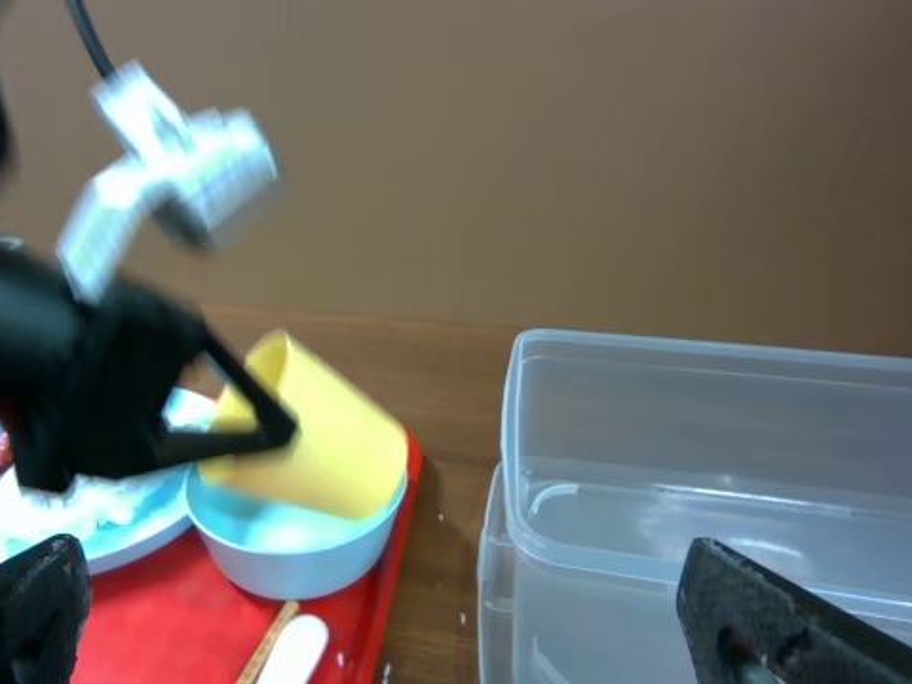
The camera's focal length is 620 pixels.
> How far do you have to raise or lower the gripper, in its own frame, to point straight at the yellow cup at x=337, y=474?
The TCP, moving up or down in gripper coordinates to center on the yellow cup at x=337, y=474, needs to go 11.5 cm down.
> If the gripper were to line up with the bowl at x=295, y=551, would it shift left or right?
The answer is left.
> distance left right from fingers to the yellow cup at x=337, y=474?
Roughly 2.4 cm left for the yellow cup at x=337, y=474.
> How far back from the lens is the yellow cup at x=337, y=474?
Around 30.5 cm.
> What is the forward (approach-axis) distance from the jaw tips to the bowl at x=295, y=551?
Estimated 15.2 cm.
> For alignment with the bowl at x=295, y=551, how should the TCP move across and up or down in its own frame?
Aligning the claw with the bowl at x=295, y=551 in the end effector's frame takes 4.3 cm left and 14.2 cm down.
